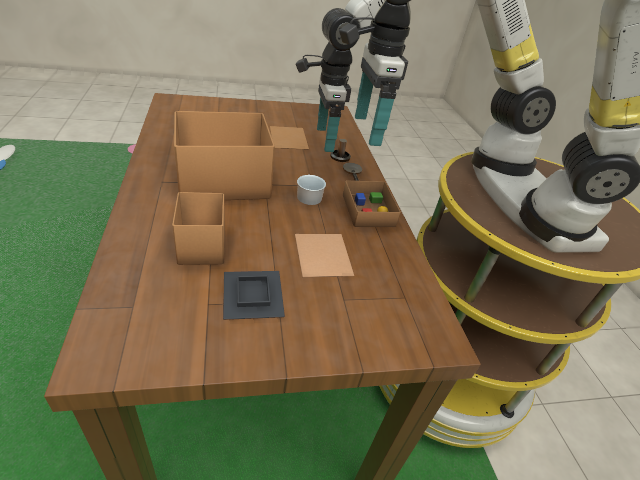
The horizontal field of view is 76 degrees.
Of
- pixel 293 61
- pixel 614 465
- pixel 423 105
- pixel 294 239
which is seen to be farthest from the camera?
pixel 423 105

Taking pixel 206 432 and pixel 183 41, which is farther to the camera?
pixel 183 41

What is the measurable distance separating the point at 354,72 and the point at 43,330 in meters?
3.439

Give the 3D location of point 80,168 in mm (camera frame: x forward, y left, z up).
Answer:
(2488, 1451, 433)

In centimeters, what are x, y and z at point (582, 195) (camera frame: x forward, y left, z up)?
(85.8, -54.8, 9.3)

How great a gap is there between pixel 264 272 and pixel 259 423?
80.0 centimetres

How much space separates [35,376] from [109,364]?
1.060 meters

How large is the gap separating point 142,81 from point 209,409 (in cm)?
318.6

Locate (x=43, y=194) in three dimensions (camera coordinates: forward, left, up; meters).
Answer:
(2.254, 1.518, 0.250)

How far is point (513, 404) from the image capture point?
135.0 centimetres

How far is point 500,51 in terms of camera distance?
3.248 ft

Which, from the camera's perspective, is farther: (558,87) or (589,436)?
(558,87)

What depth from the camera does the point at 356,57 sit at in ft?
12.909

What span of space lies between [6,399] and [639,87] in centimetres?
193.2

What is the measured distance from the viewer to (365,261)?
982 mm

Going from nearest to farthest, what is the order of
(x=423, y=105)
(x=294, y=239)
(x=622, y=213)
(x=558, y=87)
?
1. (x=294, y=239)
2. (x=622, y=213)
3. (x=558, y=87)
4. (x=423, y=105)

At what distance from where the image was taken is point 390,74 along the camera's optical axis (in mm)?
722

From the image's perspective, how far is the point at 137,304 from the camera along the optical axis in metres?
0.796

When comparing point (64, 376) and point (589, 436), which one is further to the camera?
point (589, 436)

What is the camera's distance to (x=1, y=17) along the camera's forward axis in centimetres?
328.4

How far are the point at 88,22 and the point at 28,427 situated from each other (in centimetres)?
331.7

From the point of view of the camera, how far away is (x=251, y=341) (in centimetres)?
76.7

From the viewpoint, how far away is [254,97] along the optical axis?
370.1 centimetres
